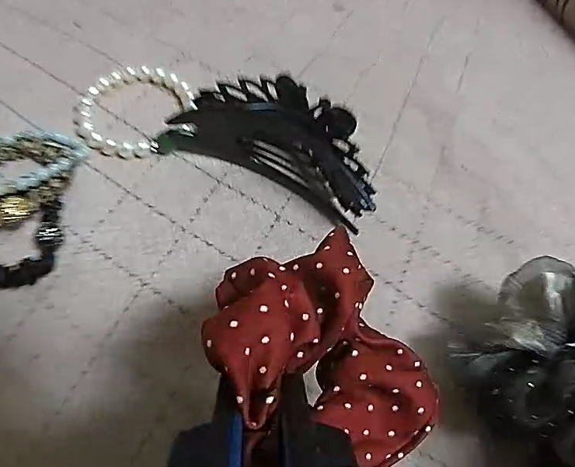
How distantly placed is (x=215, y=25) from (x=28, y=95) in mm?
138

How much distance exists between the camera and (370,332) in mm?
140

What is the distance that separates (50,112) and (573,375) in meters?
0.28

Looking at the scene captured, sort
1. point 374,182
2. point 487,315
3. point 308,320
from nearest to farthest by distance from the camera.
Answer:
point 308,320 → point 487,315 → point 374,182

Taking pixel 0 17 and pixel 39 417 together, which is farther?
pixel 0 17

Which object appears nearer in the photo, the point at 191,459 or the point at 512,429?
the point at 191,459

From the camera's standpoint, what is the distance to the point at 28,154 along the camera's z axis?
0.709 ft

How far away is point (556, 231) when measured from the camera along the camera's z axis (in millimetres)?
279

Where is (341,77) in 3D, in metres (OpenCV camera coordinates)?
(0.037, -0.105, 0.308)

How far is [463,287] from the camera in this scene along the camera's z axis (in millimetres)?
237

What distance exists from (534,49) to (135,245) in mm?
448

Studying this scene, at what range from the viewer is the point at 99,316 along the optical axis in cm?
18.4

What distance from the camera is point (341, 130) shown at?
0.23 metres

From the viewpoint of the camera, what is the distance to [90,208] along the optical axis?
21.2cm

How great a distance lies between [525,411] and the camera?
16.9 cm

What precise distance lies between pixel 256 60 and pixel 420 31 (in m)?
0.17

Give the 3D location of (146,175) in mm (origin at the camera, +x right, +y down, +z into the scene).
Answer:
(-70, -29, 230)

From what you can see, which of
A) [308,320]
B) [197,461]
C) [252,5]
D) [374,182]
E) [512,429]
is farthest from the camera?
[252,5]

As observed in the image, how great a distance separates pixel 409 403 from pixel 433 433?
0.246 feet

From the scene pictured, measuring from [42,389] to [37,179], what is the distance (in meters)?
0.10

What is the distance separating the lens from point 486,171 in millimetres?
291

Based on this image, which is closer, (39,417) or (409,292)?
(39,417)

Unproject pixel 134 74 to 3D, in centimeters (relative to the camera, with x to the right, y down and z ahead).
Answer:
(-8.9, -9.5, 26.2)
